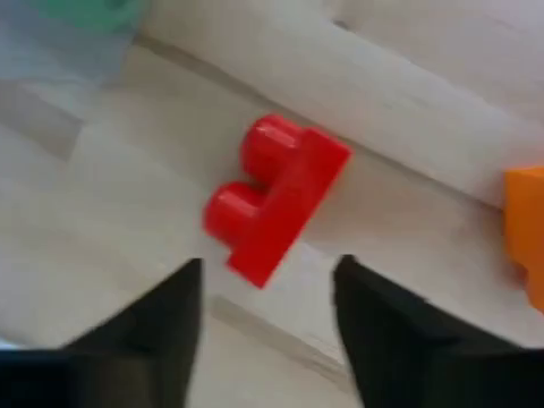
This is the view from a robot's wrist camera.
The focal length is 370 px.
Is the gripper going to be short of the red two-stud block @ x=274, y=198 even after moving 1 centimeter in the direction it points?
Yes

